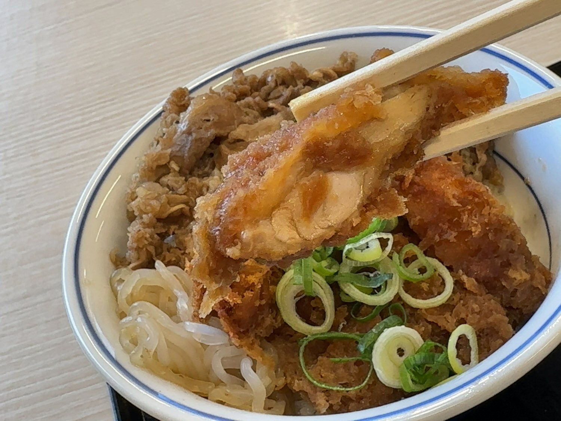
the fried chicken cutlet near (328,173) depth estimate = 8.2 inches
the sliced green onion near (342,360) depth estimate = 9.8 inches
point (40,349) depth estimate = 11.8 inches
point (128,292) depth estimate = 10.6 inches
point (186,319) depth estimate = 10.6 inches
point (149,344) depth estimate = 10.0 inches
